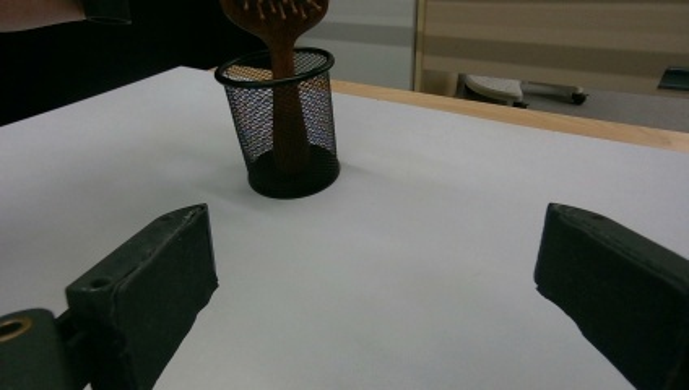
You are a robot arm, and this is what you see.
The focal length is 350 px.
Prompt: Let me know the depth of point x=434, y=309. (in centimeters) Leave out the unit.
Response: 19.9

Prompt: Judging from the image, how far is the hairbrush at x=275, y=31 from point x=667, y=17? (in centimeters) Leave out the unit.
Response: 128.9

Prompt: Which is the more distant of point x=667, y=17 and the hairbrush at x=275, y=31?
Response: point x=667, y=17

Prompt: What's the distance between point x=98, y=77 and point x=434, y=309? (in centimeters) Leave out the unit.
Response: 119.2

Prompt: How much more distant from the viewpoint is point x=384, y=246 than point x=514, y=317? (in centimeters) Leave out the unit.
Response: 5.1

Prompt: what is distance of point x=98, y=77 to the camera
(in centimeters) Leave out the unit.
Response: 101.8

